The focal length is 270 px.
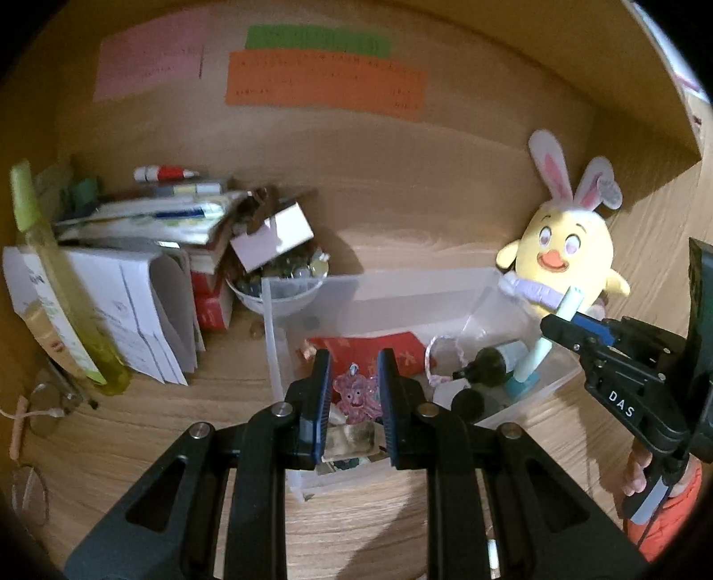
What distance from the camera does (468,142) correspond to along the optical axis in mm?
283

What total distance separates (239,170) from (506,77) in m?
0.344

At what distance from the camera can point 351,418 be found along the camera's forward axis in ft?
0.607

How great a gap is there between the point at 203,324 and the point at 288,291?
9.8cm

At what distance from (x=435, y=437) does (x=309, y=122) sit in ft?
0.934

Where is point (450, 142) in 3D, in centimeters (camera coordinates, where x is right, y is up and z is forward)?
(11.3, 17.5, 28.1)

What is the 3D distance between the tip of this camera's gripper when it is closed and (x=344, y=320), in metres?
0.142

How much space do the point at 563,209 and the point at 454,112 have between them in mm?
193

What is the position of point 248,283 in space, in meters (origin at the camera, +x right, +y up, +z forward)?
(-0.102, 0.004, 0.247)

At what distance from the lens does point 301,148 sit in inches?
10.17

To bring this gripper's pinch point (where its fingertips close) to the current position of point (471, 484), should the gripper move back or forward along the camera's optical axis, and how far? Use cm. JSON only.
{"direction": "back", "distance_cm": 8.3}

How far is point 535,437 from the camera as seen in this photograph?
20.3 cm

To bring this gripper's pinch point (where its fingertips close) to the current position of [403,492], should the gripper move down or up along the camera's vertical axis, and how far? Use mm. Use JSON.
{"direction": "down", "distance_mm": 121}

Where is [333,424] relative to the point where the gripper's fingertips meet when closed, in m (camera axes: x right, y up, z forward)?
(-0.017, -0.065, 0.054)

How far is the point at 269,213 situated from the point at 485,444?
0.229 m

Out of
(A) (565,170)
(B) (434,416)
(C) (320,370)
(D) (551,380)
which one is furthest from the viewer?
(A) (565,170)

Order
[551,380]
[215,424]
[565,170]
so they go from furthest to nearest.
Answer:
[565,170] > [551,380] > [215,424]

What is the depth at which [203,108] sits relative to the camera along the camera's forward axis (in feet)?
0.668

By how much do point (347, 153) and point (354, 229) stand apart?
0.097 m

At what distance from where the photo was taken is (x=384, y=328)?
0.298 meters

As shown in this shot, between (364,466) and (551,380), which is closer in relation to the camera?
(364,466)

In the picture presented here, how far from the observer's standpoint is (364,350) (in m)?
0.252

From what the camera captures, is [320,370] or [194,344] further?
[194,344]

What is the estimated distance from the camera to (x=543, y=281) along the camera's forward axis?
29.8 cm

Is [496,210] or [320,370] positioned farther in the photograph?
[496,210]

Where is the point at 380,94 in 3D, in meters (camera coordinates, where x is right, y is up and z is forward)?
(0.025, 0.203, 0.235)

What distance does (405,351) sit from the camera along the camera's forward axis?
0.268 metres
